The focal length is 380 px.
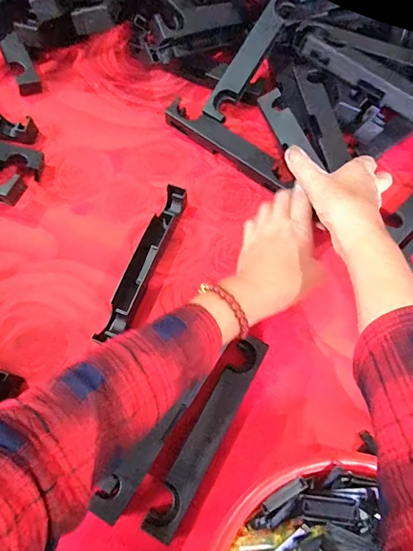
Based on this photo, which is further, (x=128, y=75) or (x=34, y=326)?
(x=128, y=75)

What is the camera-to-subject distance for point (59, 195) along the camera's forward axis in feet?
1.53

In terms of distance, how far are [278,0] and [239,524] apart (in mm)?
611

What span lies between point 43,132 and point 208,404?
15.72 inches

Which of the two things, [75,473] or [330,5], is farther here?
[330,5]

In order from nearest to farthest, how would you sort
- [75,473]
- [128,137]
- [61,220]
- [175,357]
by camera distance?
[75,473] → [175,357] → [61,220] → [128,137]

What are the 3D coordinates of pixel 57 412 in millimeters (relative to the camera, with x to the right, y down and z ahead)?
(-96, 88, 247)

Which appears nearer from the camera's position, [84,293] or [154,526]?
[154,526]

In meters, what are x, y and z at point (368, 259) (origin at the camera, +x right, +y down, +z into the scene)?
(0.134, -0.013, 0.316)

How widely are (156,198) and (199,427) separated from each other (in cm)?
26.8

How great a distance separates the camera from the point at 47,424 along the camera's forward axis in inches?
9.53

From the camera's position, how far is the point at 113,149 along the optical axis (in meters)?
0.50

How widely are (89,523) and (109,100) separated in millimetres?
499

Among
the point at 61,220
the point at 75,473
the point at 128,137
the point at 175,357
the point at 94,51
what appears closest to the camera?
the point at 75,473

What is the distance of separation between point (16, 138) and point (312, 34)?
15.78 inches

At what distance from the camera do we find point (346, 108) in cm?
46.9

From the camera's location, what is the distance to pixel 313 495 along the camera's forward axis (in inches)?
13.61

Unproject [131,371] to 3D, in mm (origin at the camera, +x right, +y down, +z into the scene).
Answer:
(-54, 68, 273)

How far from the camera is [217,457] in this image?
1.230 feet

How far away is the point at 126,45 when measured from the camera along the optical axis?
1.833 feet

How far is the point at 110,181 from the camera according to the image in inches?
18.79

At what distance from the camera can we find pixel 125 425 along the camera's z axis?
265 millimetres

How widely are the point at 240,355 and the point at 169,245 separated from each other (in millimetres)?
154
